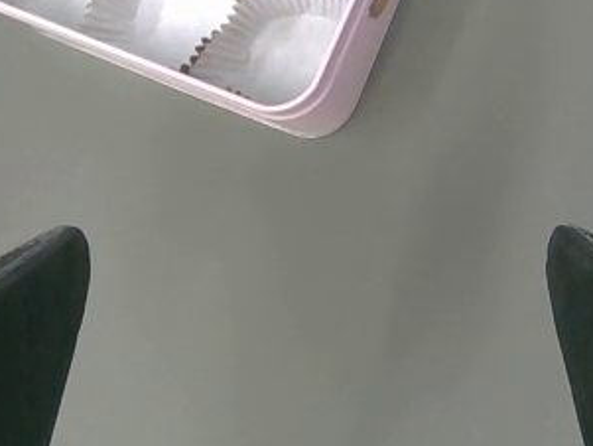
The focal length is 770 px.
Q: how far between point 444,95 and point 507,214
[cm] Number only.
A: 5.6
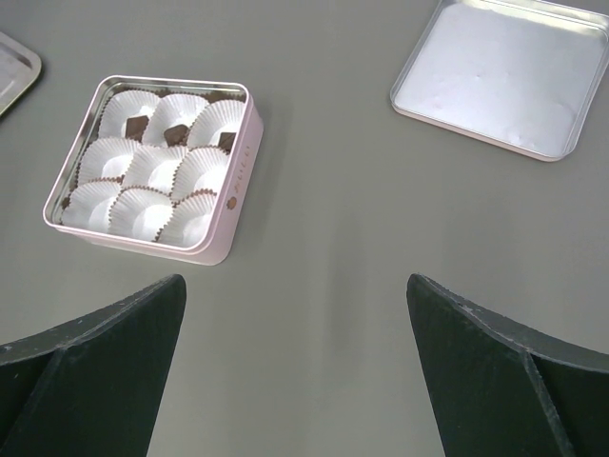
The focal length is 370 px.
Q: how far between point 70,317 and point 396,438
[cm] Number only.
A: 33.7
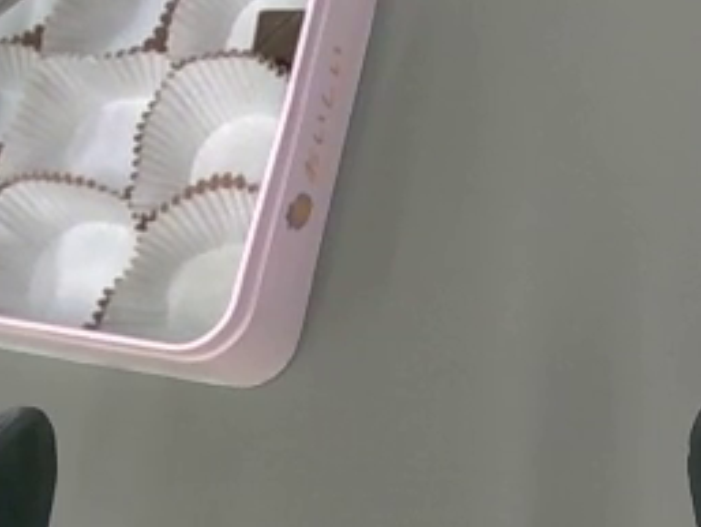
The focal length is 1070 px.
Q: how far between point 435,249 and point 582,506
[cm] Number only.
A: 10.4
